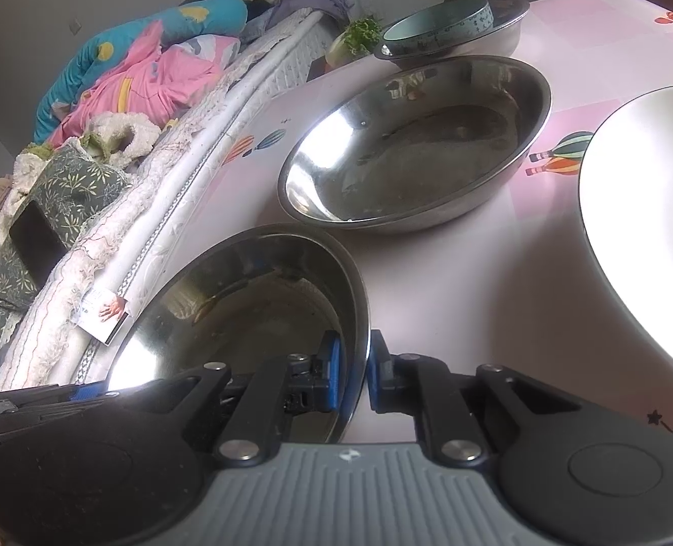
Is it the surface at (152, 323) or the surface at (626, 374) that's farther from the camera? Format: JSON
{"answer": "surface at (152, 323)"}
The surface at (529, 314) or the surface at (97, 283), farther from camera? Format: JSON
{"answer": "surface at (97, 283)"}
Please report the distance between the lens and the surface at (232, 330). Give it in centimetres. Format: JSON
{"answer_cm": 21.6}
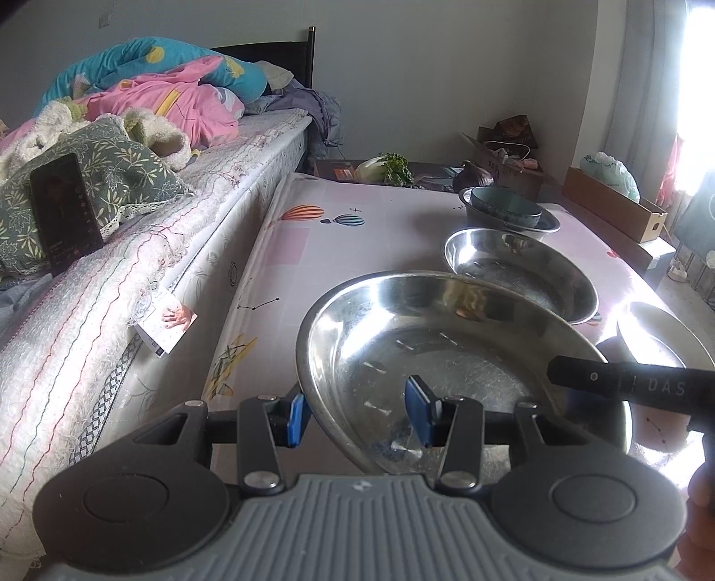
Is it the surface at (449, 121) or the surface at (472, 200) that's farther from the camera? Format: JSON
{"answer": "surface at (449, 121)"}
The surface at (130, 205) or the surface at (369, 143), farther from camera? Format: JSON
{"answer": "surface at (369, 143)"}
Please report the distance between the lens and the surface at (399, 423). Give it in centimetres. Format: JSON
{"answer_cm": 15.8}
